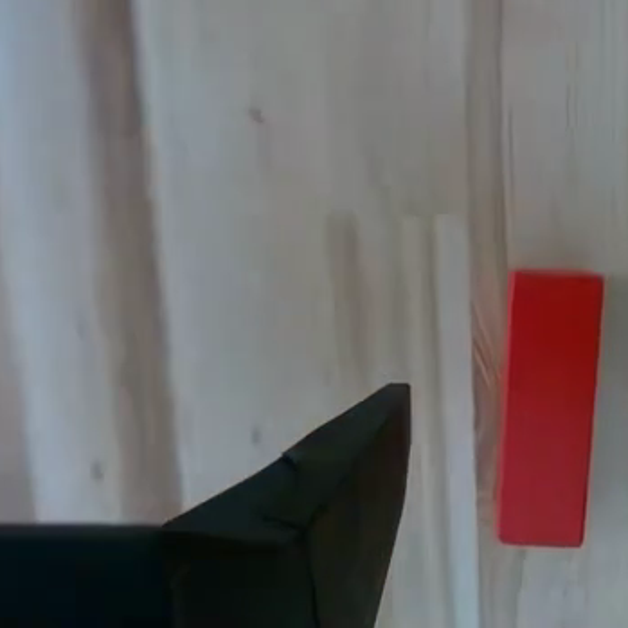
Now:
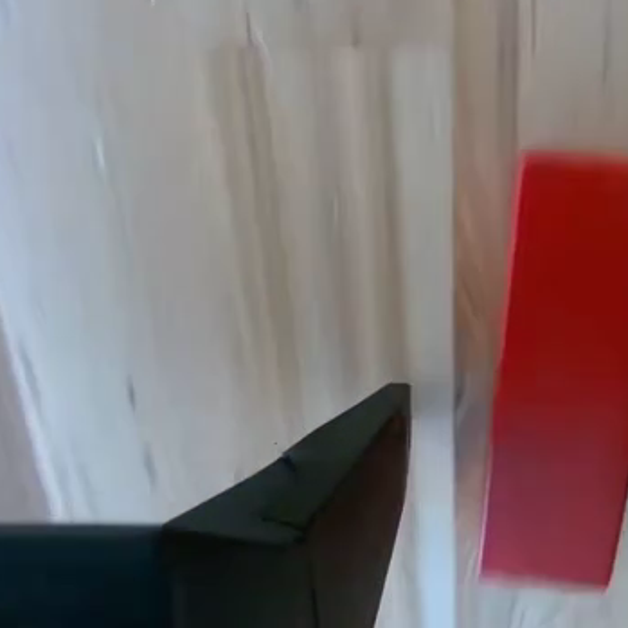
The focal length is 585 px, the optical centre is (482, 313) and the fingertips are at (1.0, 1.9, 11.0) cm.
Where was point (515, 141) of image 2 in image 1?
[506, 263]
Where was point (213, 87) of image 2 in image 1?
[328, 238]
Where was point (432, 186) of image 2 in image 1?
[458, 289]
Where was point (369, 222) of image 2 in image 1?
[419, 311]
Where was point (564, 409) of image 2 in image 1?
[546, 418]
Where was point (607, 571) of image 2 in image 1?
[580, 537]
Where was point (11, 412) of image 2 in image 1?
[168, 452]
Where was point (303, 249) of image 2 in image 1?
[378, 328]
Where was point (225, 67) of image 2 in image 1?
[336, 227]
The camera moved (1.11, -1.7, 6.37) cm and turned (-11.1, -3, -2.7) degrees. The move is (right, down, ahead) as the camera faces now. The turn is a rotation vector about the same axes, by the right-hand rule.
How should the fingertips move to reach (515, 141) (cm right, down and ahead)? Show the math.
Match in image 1: (506, 263)
Lens distortion: small
Corrected for the turn = (506, 263) rotated by (11.1, 3, 2.7) degrees = (543, 147)
Disparity in x = 543 - 515 = 28 px
Pixels from centre = 543 - 482 = 61 px
Depth = (focal length · move right - pixels from centre · move ahead) / disparity = (585 · 1.11 - 61 · 6.37) / 28 = (649.35 - 388.57) / 28 = 260.78 / 28 = 9.3 cm
Right of the camera = (x - centre x) · depth / focal length = (515 - 482) · 9.3 / 585 = 0.5 cm
Down from the camera = (y - centre y) · depth / focal length = (141 - 313) · 9.3 / 585 = -2.7 cm
From the fingertips = (right, down, depth) - fingertips = (0.5, -2.7, 9.3) - (1.0, 1.9, 11.0) = (-0.5, -4.6, -1.7) cm
If I closed now, would that point be between the fingertips? no
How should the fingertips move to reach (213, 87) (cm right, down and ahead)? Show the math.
Match in image 1: (328, 238)
Lens distortion: small
Corrected for the turn = (328, 238) rotated by (11.1, 3, 2.7) degrees = (361, 113)
Disparity in x = 361 - 213 = 148 px
Pixels from centre = 361 - 482 = -121 px
Depth = (focal length · move right - pixels from centre · move ahead) / disparity = (585 · 1.11 - (-121) · 6.37) / 148 = (649.35 - (-770.77)) / 148 = 1420.12 / 148 = 9.6 cm
Right of the camera = (x - centre x) · depth / focal length = (213 - 482) · 9.6 / 585 = -4.4 cm
Down from the camera = (y - centre y) · depth / focal length = (87 - 313) · 9.6 / 585 = -3.7 cm
From the fingertips = (right, down, depth) - fingertips = (-4.4, -3.7, 9.6) - (1.0, 1.9, 11.0) = (-5.4, -5.6, -1.4) cm
If I closed now, would that point be between the fingertips? no
